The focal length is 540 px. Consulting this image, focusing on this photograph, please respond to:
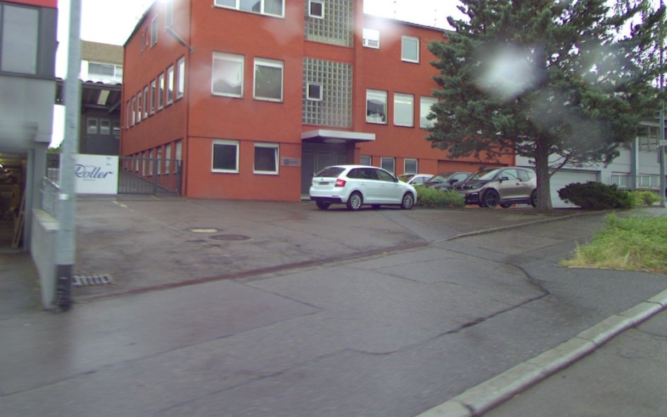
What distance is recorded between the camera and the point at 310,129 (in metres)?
21.9

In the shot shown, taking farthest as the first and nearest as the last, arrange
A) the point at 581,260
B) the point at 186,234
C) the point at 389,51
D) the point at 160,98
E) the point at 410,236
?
the point at 389,51 → the point at 160,98 → the point at 410,236 → the point at 186,234 → the point at 581,260

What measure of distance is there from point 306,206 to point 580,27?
959 centimetres

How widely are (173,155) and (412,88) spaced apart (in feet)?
44.4

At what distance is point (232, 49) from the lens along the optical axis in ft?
67.9

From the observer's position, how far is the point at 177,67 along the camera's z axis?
21959mm

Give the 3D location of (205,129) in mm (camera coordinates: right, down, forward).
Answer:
(-4880, -2888, 20298)

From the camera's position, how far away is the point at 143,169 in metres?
27.8

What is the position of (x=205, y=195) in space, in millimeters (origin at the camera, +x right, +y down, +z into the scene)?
(-4884, -493, 20431)

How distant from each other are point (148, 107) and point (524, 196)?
1778cm

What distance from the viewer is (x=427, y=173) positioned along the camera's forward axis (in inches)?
1033

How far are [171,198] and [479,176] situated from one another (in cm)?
1151

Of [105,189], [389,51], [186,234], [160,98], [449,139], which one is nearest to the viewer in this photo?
[186,234]

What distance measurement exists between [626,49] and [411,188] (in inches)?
298

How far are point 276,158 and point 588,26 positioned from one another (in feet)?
38.6

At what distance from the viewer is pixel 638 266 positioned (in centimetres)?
805

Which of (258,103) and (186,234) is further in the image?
(258,103)

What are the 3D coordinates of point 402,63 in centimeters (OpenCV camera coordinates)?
(361, -739, 2876)

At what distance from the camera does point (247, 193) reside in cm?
2132

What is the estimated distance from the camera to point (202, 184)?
2032cm

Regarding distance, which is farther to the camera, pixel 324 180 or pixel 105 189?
pixel 105 189

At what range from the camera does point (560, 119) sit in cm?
1618
